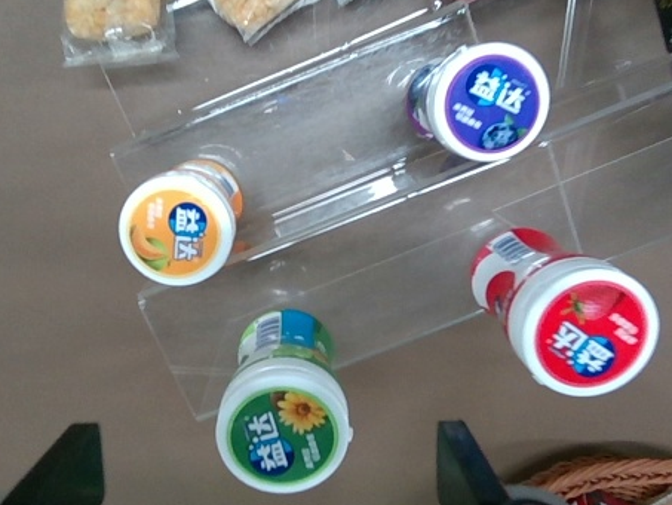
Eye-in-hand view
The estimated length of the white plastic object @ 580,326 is 90 millimeters.
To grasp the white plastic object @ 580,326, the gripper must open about 52 millimeters.
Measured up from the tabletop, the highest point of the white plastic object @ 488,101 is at 173 millimeters.
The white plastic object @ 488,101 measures 59 millimeters across.
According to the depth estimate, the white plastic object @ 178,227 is 273 millimeters from the camera.
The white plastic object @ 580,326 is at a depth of 223 millimeters.
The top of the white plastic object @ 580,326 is 233 millimeters above the tabletop.
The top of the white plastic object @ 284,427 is 233 millimeters above the tabletop.
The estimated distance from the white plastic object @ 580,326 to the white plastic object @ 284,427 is 124 millimeters.
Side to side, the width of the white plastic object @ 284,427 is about 51 millimeters.
